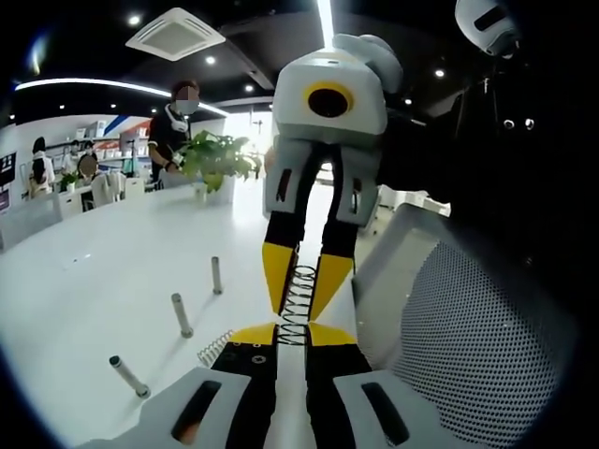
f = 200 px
The image puts the point at <420, 289> at a depth of 20.2 cm.
The image puts the point at <358, 105> at a depth of 9.5 cm.
The image puts the point at <433, 223> at a depth of 22.9 cm.
The image puts the point at <240, 118> at a depth of 451.6 cm.
The image puts the point at <352, 190> at a depth of 13.0 cm.
The image puts the point at <413, 207> at a depth of 27.5 cm.
The actual distance between the point at <352, 190> and the point at <240, 118> is close to 554.5 cm.
